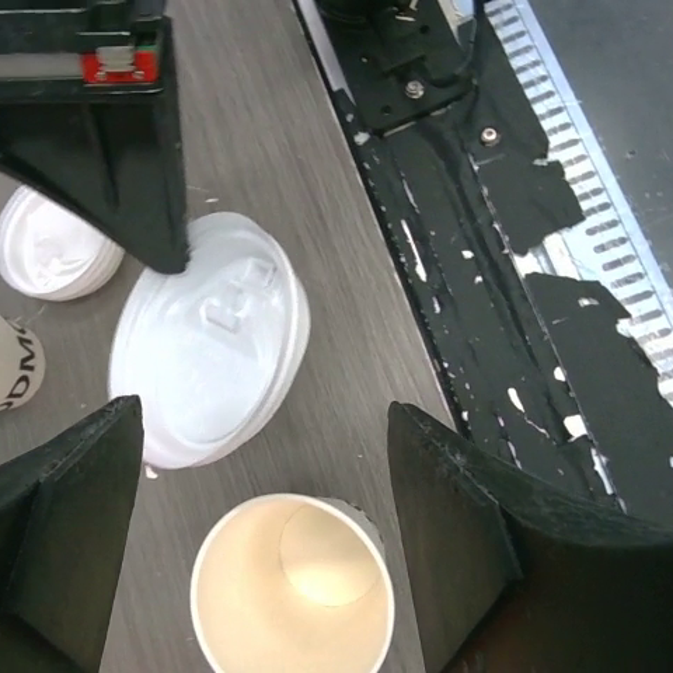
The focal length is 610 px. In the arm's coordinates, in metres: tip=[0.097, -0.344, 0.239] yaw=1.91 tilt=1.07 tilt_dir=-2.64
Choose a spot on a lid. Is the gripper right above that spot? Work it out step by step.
Lid: at (56, 258)
Going straight down, the gripper lands at: (376, 434)
Error right in the picture ≈ -0.202 m
Error up in the picture ≈ 0.114 m
Picture right, in the arm's axes = (cos(yaw), sin(yaw)) = (cos(1.91), sin(1.91)) = (-0.333, 0.943)
Picture up, in the arm's axes = (-sin(yaw), cos(yaw)) = (-0.943, -0.333)
Move = error right × picture right + error up × picture up = -0.202 × (-0.333, 0.943) + 0.114 × (-0.943, -0.333) = (-0.040, -0.228) m
New position = tip + move = (0.097, -0.344) + (-0.040, -0.228) = (0.057, -0.572) m
Length of the move = √((-0.040)² + (-0.228)²) = 0.231 m
Lined up (within 0.02 m)? 0.231 ≥ 0.02, so no
